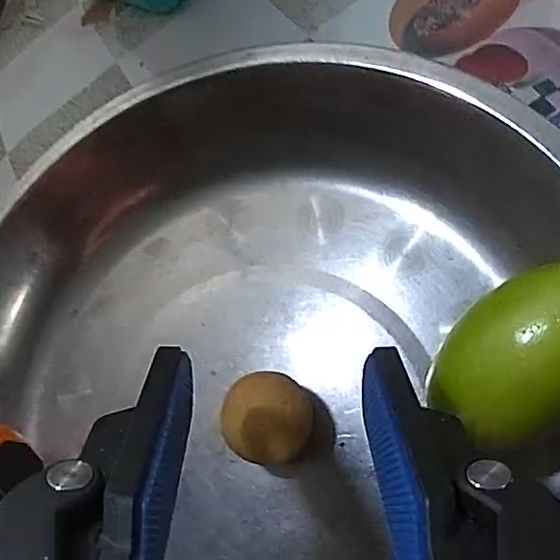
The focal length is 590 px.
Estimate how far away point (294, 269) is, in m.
0.178
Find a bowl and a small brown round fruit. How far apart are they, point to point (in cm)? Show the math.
Bowl: at (293, 208), depth ≈ 18.5 cm
Small brown round fruit: at (266, 414), depth ≈ 14.3 cm
Difference in the image plane ≈ 5.3 cm
Depth difference = 18.5 - 14.3 = 4.2 cm
Straight-line distance = √(difference in the image plane² + depth difference²) = √(5.3² + 4.2²) = 6.8 cm
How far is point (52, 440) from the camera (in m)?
0.184
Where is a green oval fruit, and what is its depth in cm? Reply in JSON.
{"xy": [541, 343], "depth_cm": 10.8}
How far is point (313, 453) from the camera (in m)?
0.155
